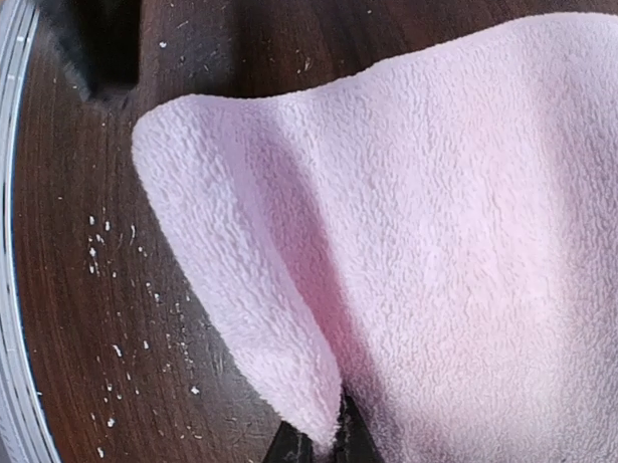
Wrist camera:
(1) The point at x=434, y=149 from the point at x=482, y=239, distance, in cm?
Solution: around 2.6 centimetres
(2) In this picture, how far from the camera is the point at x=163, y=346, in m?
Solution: around 0.124 metres
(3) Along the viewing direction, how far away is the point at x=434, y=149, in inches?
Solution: around 3.2 inches
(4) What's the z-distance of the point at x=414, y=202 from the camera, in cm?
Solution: around 8.4 centimetres
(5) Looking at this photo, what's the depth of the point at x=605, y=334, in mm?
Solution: around 59 millimetres
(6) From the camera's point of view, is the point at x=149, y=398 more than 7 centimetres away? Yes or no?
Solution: yes
